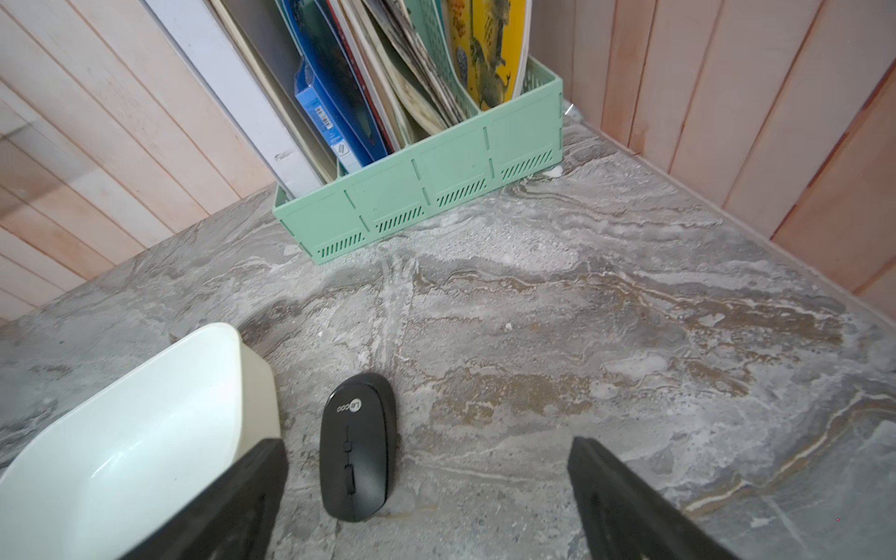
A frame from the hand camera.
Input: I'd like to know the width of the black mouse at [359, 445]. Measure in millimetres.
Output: 60 mm
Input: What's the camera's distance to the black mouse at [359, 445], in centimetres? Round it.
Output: 23 cm
